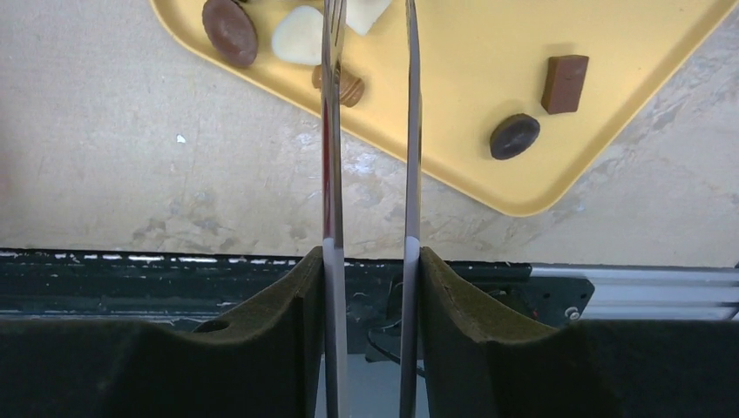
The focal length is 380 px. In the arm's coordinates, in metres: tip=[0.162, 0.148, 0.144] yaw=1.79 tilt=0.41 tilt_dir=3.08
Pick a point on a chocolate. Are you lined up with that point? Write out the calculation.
Chocolate: pixel (568, 67)
Spot straight below the gripper: (351, 144)
Error right in the image ≈ 0.139 m
Error up in the image ≈ 0.052 m
Image right, in the arm's axes = (cos(yaw), sin(yaw)) = (cos(1.79), sin(1.79)) = (-0.217, 0.976)
Image up, in the arm's axes = (-sin(yaw), cos(yaw)) = (-0.976, -0.217)
Move = error right * image right + error up * image up = 0.139 * (-0.217, 0.976) + 0.052 * (-0.976, -0.217) = (-0.081, 0.124) m
New position = tip + move = (0.162, 0.148) + (-0.081, 0.124) = (0.081, 0.272) m
Distance to move = sqrt((-0.081)^2 + 0.124^2) = 0.148 m
Lined up (within 0.02 m)? 0.148 >= 0.02, so no
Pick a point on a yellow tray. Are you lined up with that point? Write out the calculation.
Yellow tray: pixel (491, 39)
Spot straight below the gripper: (351, 144)
Error right in the image ≈ 0.090 m
Error up in the image ≈ 0.068 m
Image right, in the arm's axes = (cos(yaw), sin(yaw)) = (cos(1.79), sin(1.79)) = (-0.217, 0.976)
Image up, in the arm's axes = (-sin(yaw), cos(yaw)) = (-0.976, -0.217)
Move = error right * image right + error up * image up = 0.090 * (-0.217, 0.976) + 0.068 * (-0.976, -0.217) = (-0.086, 0.073) m
New position = tip + move = (0.162, 0.148) + (-0.086, 0.073) = (0.076, 0.221) m
Distance to move = sqrt((-0.086)^2 + 0.073^2) = 0.113 m
Lined up (within 0.02 m)? 0.113 >= 0.02, so no
